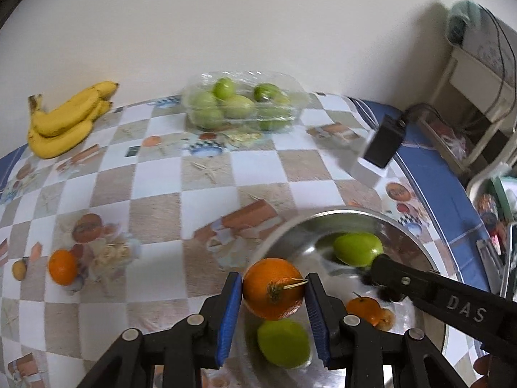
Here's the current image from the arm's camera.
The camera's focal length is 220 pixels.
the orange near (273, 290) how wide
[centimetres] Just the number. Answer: 3.5
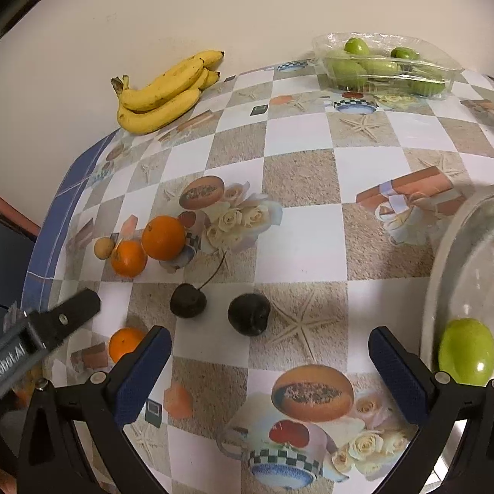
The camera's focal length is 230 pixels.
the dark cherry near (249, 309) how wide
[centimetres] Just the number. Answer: 2.6
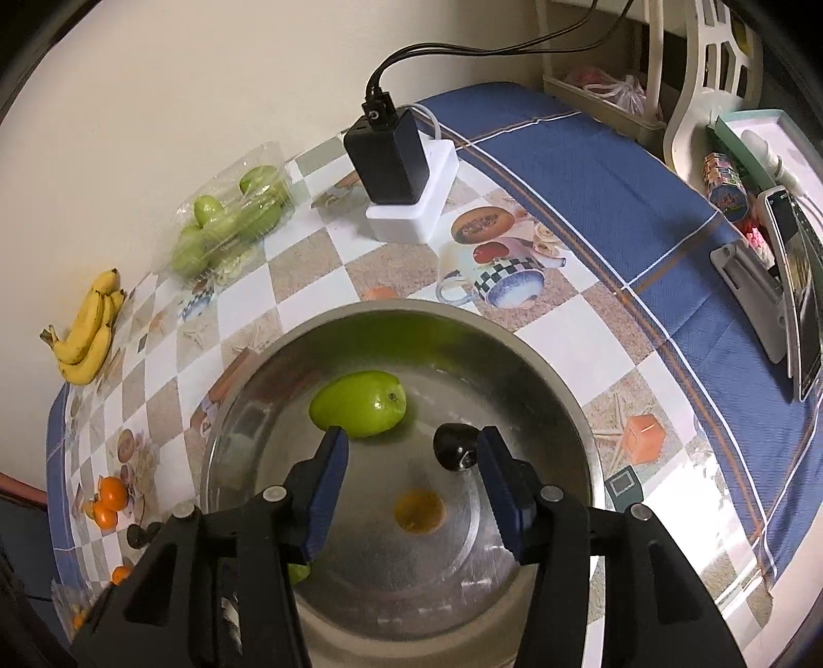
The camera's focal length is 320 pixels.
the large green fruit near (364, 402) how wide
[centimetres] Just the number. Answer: 3.5
